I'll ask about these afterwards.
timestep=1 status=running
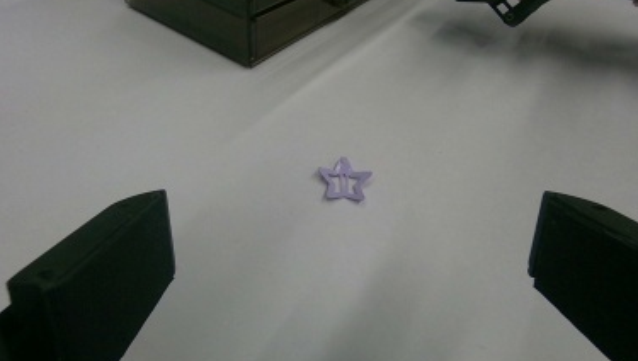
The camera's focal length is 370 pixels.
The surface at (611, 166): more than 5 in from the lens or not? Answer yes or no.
yes

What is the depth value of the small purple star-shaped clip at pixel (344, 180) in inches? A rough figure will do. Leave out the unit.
8

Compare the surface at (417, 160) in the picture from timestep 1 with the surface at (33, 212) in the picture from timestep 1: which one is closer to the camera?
surface at (33, 212) in the picture from timestep 1

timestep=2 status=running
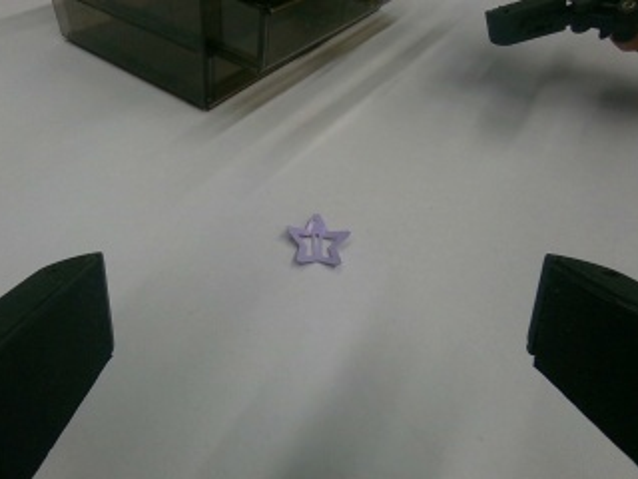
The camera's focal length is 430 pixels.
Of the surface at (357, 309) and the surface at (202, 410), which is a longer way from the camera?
surface at (357, 309)

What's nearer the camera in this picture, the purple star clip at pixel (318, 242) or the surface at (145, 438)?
surface at (145, 438)

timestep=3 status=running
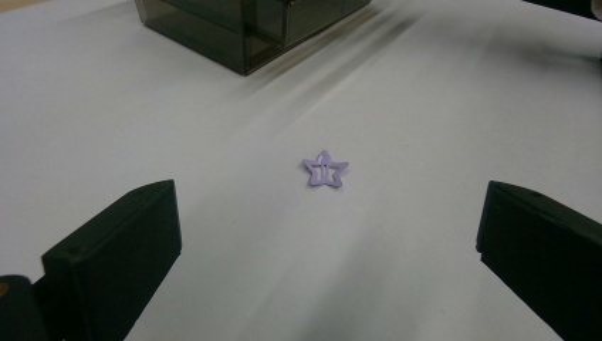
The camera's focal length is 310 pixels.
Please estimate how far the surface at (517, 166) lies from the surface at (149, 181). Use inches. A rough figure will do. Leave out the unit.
10

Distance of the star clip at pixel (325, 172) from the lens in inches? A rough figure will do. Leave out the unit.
8

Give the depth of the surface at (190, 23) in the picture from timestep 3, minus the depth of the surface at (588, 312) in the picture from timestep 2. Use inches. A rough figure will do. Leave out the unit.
7

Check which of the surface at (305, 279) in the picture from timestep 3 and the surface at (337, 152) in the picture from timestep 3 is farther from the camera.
surface at (337, 152) in the picture from timestep 3

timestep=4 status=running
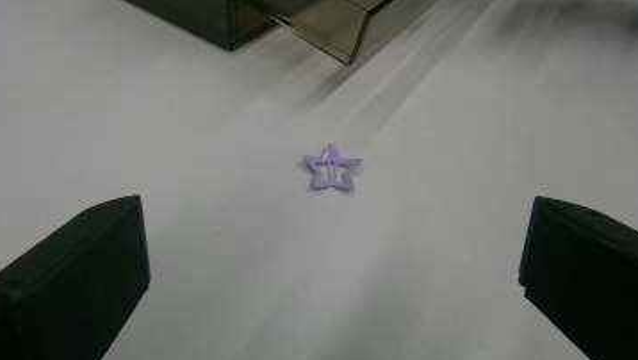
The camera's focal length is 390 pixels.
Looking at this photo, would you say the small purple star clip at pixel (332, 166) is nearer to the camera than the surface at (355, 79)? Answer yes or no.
yes

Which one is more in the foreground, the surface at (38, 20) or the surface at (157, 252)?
surface at (157, 252)

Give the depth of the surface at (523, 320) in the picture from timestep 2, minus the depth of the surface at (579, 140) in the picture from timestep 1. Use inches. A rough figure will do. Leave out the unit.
-2

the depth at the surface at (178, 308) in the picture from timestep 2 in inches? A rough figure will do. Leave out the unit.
6

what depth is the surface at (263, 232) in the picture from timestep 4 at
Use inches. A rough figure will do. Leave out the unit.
7

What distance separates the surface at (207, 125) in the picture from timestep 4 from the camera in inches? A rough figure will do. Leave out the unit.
8

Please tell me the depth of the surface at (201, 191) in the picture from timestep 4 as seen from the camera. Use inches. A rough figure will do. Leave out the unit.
7

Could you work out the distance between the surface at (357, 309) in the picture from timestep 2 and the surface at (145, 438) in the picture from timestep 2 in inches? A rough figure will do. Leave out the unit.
4

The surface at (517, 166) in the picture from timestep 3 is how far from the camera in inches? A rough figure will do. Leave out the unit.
9

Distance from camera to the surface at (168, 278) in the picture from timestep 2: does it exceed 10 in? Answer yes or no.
no

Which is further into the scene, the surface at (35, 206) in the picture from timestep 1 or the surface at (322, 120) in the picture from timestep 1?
surface at (322, 120) in the picture from timestep 1

